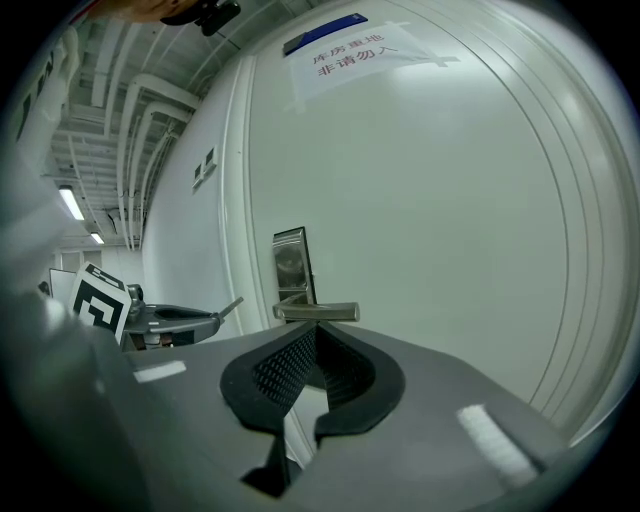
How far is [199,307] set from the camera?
0.496m

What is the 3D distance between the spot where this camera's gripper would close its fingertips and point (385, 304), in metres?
0.131

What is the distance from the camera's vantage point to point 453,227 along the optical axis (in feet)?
0.488

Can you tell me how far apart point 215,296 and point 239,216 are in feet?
0.916

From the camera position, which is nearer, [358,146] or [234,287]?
[358,146]

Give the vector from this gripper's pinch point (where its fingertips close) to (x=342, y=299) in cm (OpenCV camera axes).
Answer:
(4.1, 1.8, 11.4)

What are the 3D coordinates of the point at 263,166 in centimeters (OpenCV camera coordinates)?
(-11.9, -18.2, 28.3)

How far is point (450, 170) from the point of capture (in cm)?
14.3

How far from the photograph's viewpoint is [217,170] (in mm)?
385

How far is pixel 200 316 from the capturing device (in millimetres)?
171

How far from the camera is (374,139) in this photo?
0.184 m

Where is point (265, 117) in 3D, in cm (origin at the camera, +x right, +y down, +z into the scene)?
(-13.1, -32.6, 28.1)

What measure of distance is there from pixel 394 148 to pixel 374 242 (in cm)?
13.6

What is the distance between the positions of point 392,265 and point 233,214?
34.2 cm

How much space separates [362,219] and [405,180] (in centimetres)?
7.8

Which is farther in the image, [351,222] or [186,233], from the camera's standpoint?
[186,233]

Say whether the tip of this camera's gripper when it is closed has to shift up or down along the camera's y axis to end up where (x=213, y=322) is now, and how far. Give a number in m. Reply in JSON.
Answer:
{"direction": "down", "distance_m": 0.044}

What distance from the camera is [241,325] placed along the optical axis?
12.77 inches

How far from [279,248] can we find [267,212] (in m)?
0.080

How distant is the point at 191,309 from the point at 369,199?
30.7 centimetres

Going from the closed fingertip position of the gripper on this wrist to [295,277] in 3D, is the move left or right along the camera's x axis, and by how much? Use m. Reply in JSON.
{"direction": "left", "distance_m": 0.033}

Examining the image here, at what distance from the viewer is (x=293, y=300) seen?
0.232m

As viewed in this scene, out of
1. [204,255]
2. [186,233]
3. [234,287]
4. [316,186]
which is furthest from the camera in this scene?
[186,233]

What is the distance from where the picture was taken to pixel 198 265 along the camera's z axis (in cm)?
46.6

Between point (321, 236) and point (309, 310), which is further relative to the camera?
point (321, 236)

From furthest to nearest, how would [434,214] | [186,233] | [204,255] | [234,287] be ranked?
[186,233], [204,255], [234,287], [434,214]

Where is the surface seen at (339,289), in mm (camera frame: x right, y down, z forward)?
(30, 56, 222)
